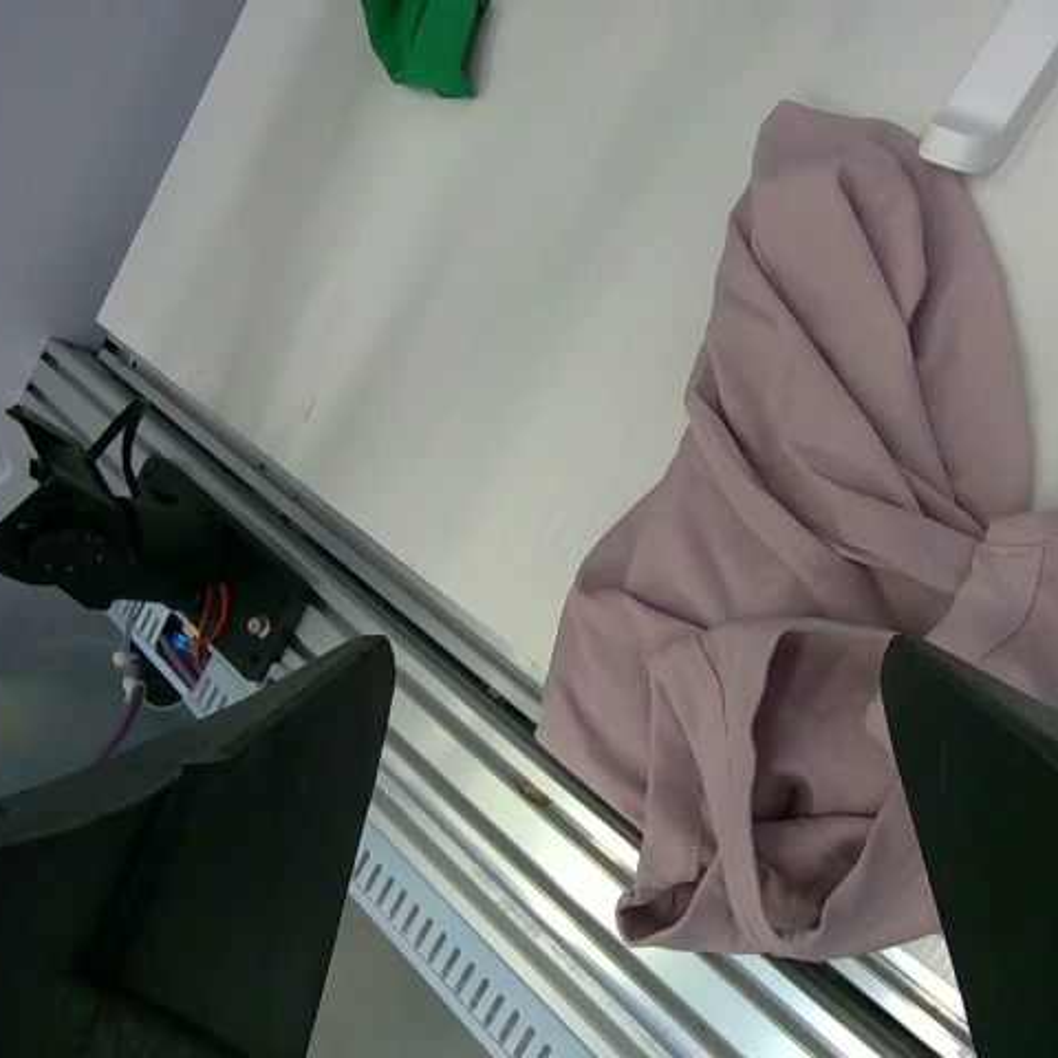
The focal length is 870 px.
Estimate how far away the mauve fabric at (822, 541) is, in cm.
37.3
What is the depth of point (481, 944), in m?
0.428
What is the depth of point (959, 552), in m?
0.325
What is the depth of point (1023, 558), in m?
0.306
